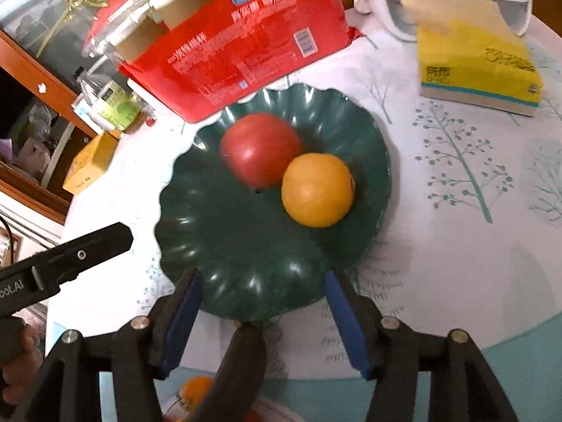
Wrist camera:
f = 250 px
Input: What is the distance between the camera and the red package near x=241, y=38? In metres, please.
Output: Approximately 0.249 m.
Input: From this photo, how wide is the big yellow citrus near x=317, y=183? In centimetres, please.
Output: 5.3 cm, roughly.
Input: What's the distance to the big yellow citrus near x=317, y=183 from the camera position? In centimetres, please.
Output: Approximately 16.6 cm.
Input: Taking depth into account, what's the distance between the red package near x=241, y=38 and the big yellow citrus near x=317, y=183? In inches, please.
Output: Best guess: 8.2 in.
